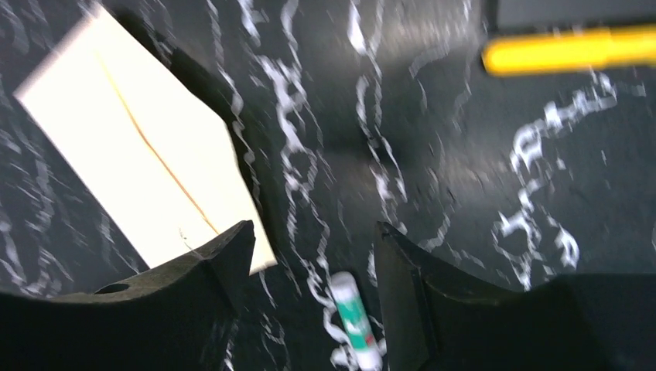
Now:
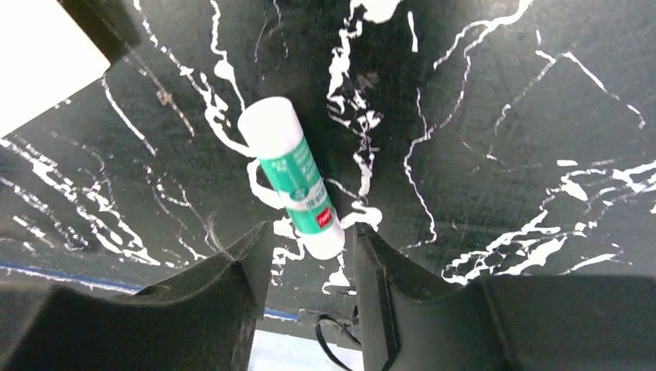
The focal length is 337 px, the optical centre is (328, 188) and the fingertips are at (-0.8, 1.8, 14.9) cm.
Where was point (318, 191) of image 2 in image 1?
[365, 323]
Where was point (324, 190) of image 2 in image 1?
[368, 321]
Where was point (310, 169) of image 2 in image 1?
[361, 308]
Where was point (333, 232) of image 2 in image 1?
[373, 349]
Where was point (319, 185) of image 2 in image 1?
[365, 319]
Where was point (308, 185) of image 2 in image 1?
[359, 316]
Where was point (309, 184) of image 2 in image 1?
[360, 316]
